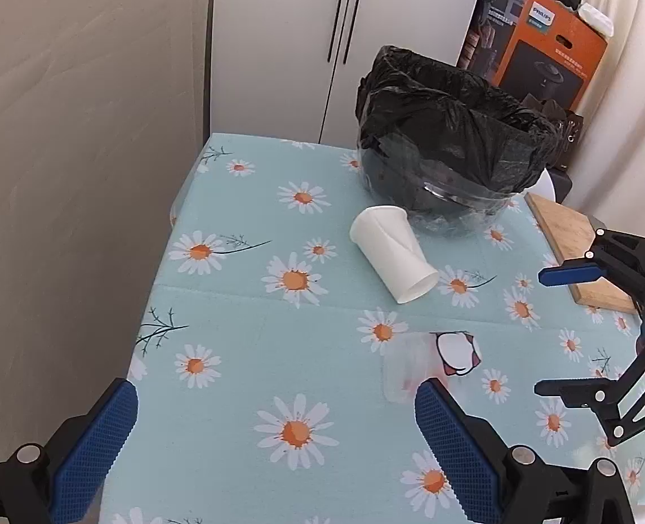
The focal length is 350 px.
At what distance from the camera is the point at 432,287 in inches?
15.50

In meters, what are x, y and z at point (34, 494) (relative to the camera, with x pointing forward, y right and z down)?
(0.039, -0.057, 0.047)

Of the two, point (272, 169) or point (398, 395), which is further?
point (272, 169)

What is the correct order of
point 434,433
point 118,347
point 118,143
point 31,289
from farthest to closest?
1. point 118,347
2. point 118,143
3. point 31,289
4. point 434,433

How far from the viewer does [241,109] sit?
1380 millimetres

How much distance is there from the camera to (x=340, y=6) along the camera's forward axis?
1053 millimetres

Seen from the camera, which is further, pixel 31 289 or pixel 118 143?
pixel 118 143

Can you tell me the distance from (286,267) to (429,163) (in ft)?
0.642

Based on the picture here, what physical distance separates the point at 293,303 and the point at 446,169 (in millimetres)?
220

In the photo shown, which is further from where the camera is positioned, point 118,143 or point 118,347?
point 118,347

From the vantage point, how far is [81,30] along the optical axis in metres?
0.337

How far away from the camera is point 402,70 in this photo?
0.454m

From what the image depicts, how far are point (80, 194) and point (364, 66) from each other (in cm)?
119.7

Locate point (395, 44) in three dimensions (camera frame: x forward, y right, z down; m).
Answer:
(1.179, 0.321, -0.869)

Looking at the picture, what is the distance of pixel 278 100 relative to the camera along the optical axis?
1359 mm

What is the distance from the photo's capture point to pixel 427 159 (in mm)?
361

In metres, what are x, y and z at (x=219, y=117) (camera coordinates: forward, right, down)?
(1.399, -0.437, -0.649)

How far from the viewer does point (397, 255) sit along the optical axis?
0.338 m

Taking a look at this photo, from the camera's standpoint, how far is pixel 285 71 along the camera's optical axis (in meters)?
1.260

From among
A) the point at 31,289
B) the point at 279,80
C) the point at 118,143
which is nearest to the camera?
the point at 31,289

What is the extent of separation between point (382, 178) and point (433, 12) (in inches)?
45.22

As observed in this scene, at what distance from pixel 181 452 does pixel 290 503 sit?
0.310 ft

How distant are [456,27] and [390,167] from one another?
1188mm
